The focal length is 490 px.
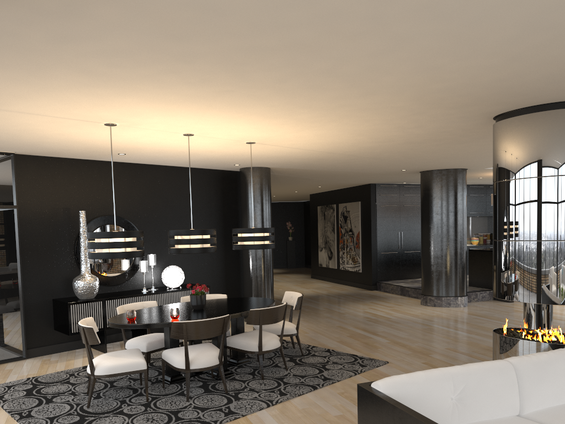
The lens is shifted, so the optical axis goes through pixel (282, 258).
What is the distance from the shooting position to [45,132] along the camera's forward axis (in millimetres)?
5139

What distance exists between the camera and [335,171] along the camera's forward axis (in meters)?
9.55

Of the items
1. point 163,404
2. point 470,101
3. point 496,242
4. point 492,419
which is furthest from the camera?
point 496,242

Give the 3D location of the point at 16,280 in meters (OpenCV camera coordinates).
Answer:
(-3.53, 0.29, 6.46)

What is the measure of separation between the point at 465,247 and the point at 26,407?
8088 millimetres

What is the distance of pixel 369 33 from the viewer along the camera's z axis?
2718 mm

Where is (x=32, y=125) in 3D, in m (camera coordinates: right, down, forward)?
(-2.46, -1.31, 4.78)

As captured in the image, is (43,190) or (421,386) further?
(43,190)

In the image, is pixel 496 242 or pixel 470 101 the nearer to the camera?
pixel 470 101

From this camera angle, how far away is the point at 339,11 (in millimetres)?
2428

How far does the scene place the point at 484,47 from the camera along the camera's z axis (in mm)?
2970

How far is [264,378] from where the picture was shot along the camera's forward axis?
5372 mm

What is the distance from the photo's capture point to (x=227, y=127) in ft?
16.7

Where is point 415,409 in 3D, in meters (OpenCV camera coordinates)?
(0.74, 0.84, 2.72)

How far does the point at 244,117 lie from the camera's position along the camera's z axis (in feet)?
15.3

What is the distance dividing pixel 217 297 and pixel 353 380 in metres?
2.20

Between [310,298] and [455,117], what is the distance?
7015mm

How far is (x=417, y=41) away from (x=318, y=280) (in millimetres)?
12469

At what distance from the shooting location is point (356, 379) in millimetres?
5327

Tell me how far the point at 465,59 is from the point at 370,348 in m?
4.26

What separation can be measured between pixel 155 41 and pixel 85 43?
0.40m

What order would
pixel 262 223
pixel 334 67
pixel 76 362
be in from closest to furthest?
pixel 334 67
pixel 76 362
pixel 262 223

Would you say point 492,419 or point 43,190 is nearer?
point 492,419
